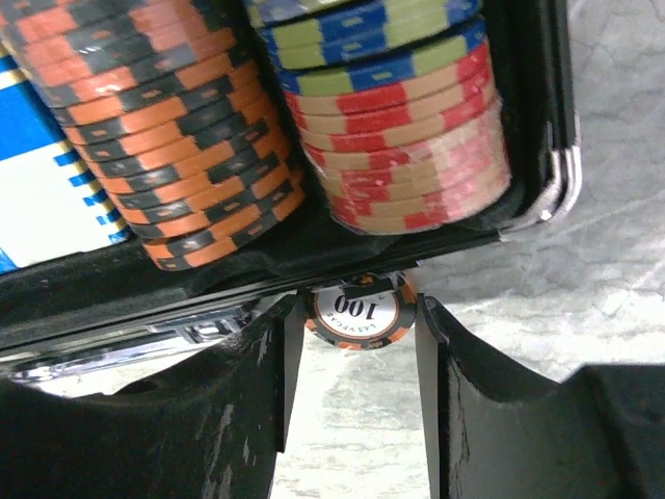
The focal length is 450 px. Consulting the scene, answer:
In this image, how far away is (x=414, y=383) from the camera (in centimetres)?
17.7

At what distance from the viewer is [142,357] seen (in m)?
0.177

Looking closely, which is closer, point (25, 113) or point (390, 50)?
point (390, 50)

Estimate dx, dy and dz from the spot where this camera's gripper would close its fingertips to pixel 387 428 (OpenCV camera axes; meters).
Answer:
(0.014, 0.060, 0.045)

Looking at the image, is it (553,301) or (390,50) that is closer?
(390,50)

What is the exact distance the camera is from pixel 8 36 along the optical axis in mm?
76

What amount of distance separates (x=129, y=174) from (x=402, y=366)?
12.3 centimetres

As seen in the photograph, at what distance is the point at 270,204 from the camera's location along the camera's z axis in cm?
9.2

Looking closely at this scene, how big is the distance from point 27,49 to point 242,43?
0.111 ft

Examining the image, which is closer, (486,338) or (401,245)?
(401,245)

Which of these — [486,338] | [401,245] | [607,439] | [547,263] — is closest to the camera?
[607,439]

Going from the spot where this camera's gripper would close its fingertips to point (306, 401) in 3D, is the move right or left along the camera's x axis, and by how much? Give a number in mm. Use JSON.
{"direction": "left", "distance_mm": 20}

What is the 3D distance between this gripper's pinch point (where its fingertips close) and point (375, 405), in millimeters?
61

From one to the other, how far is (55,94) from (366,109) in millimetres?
52

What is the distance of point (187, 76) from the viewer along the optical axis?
0.256 feet

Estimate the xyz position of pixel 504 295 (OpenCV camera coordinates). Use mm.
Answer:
(58, 16, 148)

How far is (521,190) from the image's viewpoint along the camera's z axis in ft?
0.296

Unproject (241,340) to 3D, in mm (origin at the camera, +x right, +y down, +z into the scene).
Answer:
(-20, 20, 103)

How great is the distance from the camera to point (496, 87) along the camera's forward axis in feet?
0.278

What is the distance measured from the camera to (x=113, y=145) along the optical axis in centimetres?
8.2

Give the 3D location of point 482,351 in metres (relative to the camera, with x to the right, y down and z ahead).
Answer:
(0.031, 0.021, 0.092)

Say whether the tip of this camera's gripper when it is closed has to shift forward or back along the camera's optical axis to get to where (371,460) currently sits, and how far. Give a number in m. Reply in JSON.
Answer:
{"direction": "forward", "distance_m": 0.059}

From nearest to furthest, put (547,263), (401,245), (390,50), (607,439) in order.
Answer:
(607,439)
(390,50)
(401,245)
(547,263)

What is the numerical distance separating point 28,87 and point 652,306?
185 millimetres

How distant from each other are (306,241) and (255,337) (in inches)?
0.98

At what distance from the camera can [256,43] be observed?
9.0 cm

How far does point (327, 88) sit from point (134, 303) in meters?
0.069
